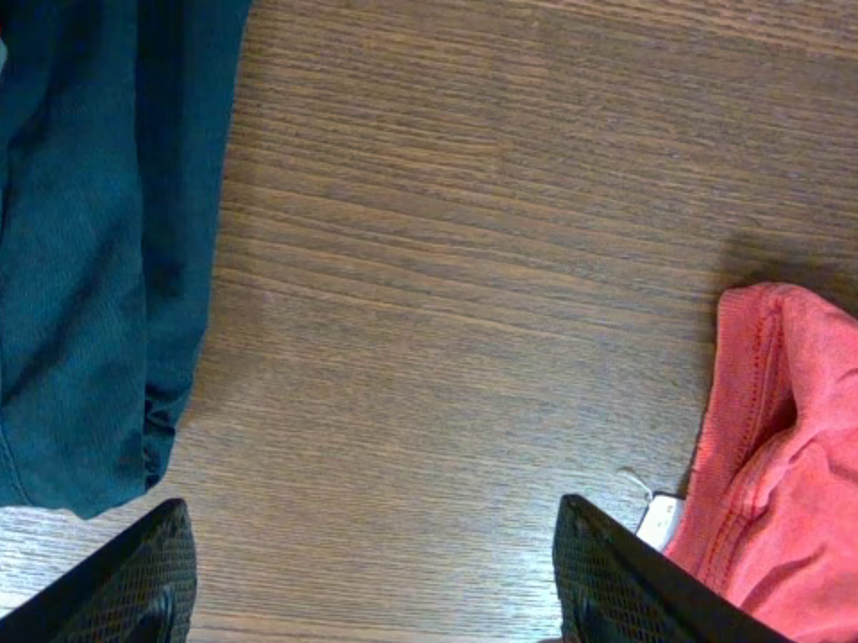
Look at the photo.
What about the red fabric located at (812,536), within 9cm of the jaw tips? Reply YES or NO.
NO
